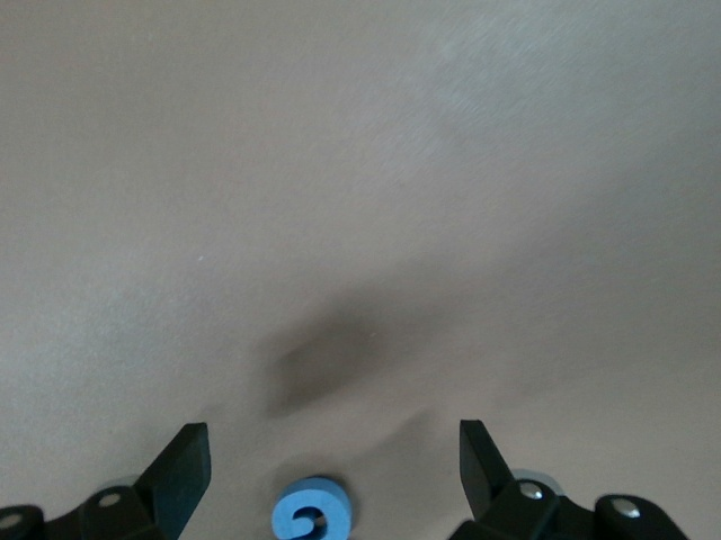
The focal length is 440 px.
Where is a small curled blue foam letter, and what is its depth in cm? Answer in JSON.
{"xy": [313, 497], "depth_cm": 17.4}
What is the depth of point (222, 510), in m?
0.183
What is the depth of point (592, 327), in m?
0.172
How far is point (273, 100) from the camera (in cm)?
16.2
